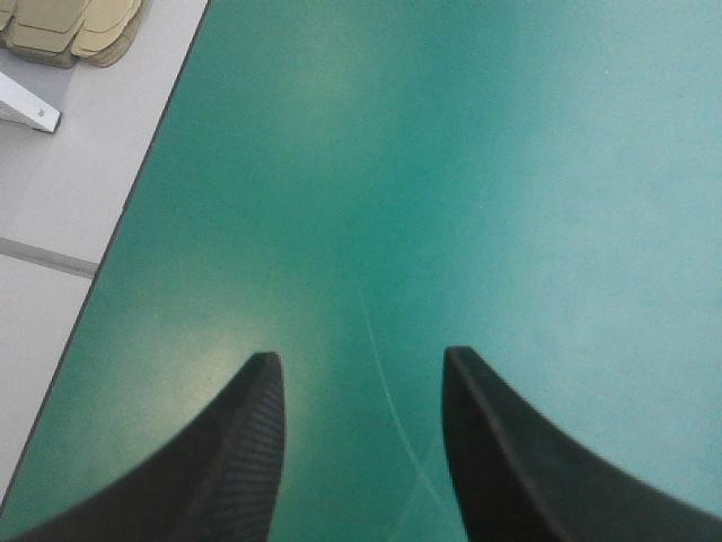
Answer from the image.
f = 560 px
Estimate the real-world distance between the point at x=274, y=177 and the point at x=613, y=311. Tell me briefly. Approximately 18.1 cm.
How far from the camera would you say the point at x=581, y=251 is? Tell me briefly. Somewhere near 26.9 cm.
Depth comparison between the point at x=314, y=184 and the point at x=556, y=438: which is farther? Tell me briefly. The point at x=314, y=184 is deeper.
